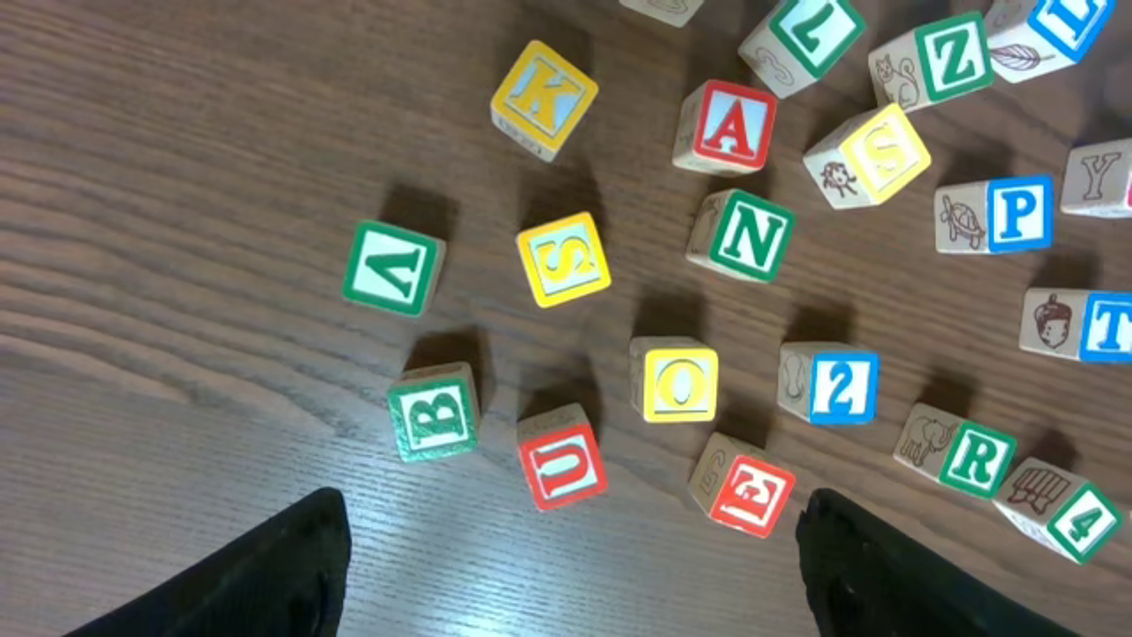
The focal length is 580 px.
After a quarter turn to the left, which edge would the green-framed cube located at <745, 227> be closer to, the bottom or top?
Answer:
top
Is it false that the green-framed cube located at <745, 227> sits left of the photo's centre?
Answer:
yes
Sweeping the green block located at <977, 466> farther from the green-edged cube located at <398, 255>: fingers go on which side of the green block located at <977, 466>, left or right, in the camera view?
Answer:
left
Pushing it away from the image centre, which direction does the green block located at <977, 466> go: right or left?
Answer:
right
